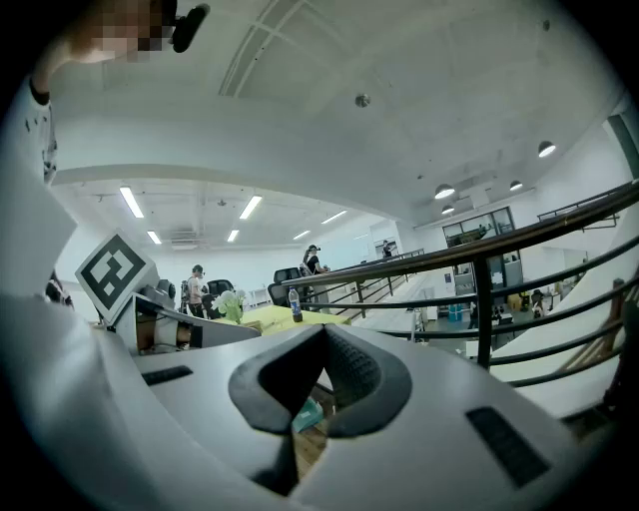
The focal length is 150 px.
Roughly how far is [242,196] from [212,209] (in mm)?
1136

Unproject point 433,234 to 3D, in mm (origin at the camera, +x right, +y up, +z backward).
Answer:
(4720, 751, -5643)

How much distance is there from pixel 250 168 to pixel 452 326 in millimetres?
7365

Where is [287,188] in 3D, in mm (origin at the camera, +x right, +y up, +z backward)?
(-502, 865, -1939)

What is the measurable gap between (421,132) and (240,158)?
11.565 feet

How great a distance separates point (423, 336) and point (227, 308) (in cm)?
98.6

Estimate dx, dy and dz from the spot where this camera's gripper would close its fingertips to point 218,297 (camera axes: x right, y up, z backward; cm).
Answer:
(-48.1, -16.1, -49.2)

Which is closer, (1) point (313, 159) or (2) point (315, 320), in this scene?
(2) point (315, 320)

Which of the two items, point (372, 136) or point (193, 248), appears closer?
point (372, 136)

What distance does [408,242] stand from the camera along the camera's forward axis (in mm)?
5405

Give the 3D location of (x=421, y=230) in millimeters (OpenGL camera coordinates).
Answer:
(4297, 944, -5933)

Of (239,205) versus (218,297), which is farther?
(239,205)

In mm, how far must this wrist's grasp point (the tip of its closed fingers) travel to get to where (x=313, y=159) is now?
2561

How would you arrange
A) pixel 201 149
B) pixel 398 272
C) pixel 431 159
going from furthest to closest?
pixel 431 159, pixel 201 149, pixel 398 272

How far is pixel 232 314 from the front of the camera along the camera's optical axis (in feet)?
1.998

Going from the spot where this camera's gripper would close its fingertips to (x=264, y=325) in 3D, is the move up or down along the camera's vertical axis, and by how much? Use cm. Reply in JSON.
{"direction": "down", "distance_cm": 45.2}

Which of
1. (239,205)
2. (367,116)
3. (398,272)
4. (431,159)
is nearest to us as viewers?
(398,272)

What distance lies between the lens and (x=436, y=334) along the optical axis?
23.39 inches

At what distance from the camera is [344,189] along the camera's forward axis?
265.8 cm

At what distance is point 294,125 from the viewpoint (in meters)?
1.916

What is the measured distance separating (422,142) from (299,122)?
2.765 m

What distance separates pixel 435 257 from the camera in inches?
23.17

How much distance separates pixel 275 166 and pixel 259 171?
0.246m

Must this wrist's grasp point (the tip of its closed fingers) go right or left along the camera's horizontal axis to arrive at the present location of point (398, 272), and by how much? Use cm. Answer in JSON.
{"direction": "right", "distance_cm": 39.1}

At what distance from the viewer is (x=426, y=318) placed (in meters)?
5.374

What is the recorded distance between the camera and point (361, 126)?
7.494ft

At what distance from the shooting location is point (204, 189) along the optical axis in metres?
3.003
